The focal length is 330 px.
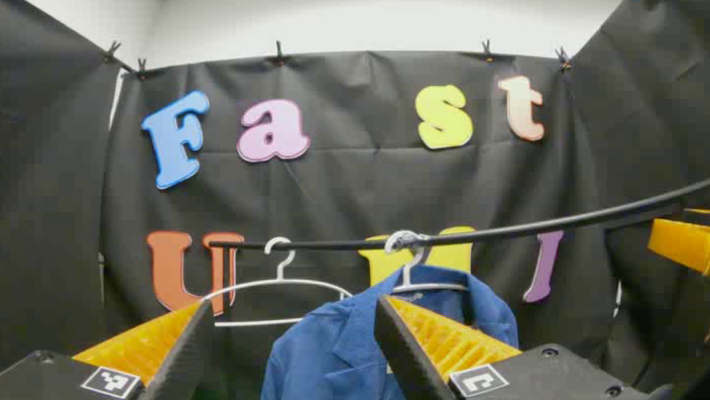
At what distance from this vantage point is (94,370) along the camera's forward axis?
0.062 meters

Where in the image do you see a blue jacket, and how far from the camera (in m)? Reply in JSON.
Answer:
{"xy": [341, 398], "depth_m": 0.372}

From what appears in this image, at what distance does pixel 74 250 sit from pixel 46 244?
0.097 m

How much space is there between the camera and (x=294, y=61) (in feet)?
3.385

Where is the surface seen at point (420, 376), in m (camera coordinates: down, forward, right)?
(0.070, 0.096, 0.026)

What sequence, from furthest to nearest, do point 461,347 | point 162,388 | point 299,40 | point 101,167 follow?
point 299,40, point 101,167, point 461,347, point 162,388

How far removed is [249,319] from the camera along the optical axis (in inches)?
32.08

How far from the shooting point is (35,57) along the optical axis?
1.650ft

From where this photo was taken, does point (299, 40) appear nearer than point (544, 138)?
No

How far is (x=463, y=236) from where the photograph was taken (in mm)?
413

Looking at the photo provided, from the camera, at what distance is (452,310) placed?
0.451 m

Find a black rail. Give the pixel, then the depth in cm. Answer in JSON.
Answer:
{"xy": [512, 230], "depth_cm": 38.3}

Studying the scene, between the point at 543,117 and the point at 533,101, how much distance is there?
0.235 ft

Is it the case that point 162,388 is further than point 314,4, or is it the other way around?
point 314,4

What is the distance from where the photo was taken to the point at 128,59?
3.146 ft

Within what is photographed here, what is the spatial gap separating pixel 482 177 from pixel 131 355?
0.971 meters

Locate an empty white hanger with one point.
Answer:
(280, 287)

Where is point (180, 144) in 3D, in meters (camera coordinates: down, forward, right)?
(-0.189, 0.901, -0.554)

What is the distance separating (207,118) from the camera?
3.058 feet

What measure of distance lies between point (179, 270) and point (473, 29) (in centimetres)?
209.8
